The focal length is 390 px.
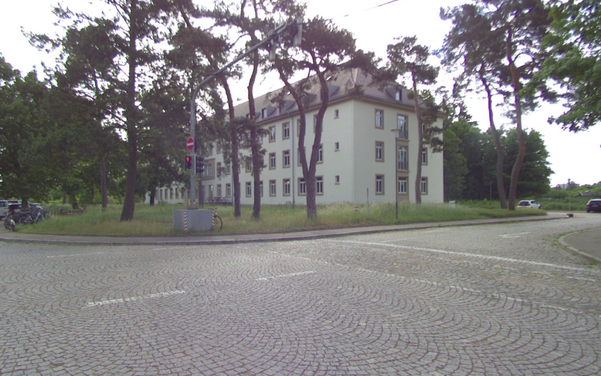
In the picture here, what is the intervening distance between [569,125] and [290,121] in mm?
34872

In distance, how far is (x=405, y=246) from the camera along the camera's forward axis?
13.7 metres

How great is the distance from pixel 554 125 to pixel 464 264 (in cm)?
1040

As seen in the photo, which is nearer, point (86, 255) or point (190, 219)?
point (86, 255)

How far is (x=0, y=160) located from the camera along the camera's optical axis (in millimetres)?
26787

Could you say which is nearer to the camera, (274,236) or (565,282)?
(565,282)

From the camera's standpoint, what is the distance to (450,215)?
2801cm

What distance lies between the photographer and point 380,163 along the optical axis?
43.2 meters

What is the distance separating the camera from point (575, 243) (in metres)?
14.5

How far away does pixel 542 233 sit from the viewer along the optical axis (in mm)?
19722

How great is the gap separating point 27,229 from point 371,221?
19.3 meters

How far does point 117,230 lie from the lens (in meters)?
17.3

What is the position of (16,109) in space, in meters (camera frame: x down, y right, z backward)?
(-5.43, -20.28, -26.12)

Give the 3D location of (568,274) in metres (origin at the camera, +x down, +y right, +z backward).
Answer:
(1.83, 5.79, -8.93)

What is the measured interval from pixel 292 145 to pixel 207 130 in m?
28.3

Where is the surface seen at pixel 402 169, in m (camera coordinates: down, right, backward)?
(-2.03, 11.64, -45.83)

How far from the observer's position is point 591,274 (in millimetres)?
9032

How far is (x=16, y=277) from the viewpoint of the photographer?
7.59 metres

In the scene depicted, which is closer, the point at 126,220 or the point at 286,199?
the point at 126,220

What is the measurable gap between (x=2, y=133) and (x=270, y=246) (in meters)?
24.5

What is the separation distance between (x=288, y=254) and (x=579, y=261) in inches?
304

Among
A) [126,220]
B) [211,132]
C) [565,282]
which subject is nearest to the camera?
[565,282]

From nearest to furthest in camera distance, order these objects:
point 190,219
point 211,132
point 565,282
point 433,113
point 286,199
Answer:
point 565,282 < point 190,219 < point 211,132 < point 433,113 < point 286,199
